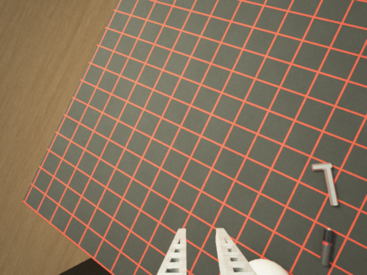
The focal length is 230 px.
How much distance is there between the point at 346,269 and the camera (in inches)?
11.50

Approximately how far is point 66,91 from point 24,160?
1.650ft

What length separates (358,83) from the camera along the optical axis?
0.317m

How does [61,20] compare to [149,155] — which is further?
[61,20]

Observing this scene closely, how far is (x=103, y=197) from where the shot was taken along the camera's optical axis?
0.413 metres

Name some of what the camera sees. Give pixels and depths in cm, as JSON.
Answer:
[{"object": "battery", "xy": [326, 246], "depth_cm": 29.3}, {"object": "hex key", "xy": [328, 180], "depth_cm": 30.5}]

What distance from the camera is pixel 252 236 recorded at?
33.0cm

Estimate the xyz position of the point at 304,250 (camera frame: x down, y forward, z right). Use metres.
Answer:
(0.152, 0.309, 0.163)

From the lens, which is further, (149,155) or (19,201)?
(19,201)

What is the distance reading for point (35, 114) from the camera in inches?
57.46

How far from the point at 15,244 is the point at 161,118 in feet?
4.969

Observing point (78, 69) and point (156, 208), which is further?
point (78, 69)

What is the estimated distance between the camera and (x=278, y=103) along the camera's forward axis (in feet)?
1.131

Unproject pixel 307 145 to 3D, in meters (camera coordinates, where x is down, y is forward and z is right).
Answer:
(0.012, 0.325, 0.176)

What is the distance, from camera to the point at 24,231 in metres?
1.357

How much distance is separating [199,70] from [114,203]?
274mm

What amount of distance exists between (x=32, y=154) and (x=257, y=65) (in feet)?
4.960

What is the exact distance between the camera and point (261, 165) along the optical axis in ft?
1.115
